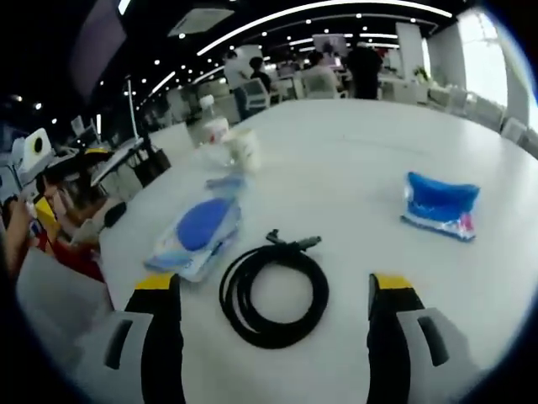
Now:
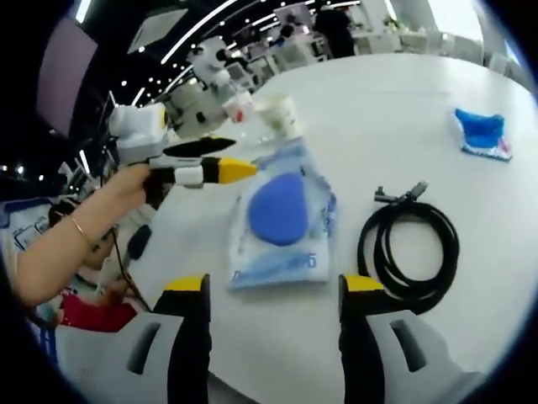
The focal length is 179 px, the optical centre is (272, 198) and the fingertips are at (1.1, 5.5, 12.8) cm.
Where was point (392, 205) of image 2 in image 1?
[272, 248]
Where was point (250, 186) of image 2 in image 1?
[195, 199]
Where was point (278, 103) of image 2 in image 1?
[238, 138]
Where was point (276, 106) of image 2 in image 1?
[236, 139]
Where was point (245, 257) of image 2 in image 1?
[163, 248]
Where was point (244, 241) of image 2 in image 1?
[170, 237]
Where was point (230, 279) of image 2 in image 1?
[148, 258]
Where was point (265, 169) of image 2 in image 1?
[212, 189]
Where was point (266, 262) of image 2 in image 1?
[172, 256]
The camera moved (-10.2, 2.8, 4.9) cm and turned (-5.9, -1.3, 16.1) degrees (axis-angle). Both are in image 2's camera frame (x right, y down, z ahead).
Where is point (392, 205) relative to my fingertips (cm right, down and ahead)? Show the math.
In image 1: (272, 248)
Lens distortion: too large to triangulate
Depth ≈ 14.5 cm
Right of the camera ≈ 11.5 cm
Down from the camera ≈ 0.7 cm
Offset = (right, down, depth) − fingertips = (11.5, 0.7, 14.5) − (1.1, 5.5, 12.8) = (10.4, -4.8, 1.7) cm
Between the fingers? no
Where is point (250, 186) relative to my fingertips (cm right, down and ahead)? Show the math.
In image 1: (195, 199)
Lens distortion: too large to triangulate
Depth ≈ 26.8 cm
Right of the camera = (x − centre x) × depth ÷ focal length = (250 − 272) × 26.8 ÷ 179 = -3.3 cm
Down from the camera = (y − centre y) × depth ÷ focal length = (186 − 198) × 26.8 ÷ 179 = -1.8 cm
Offset = (right, down, depth) − fingertips = (-3.3, -1.8, 26.8) − (1.1, 5.5, 12.8) = (-4.4, -7.3, 14.0) cm
Between the fingers? no
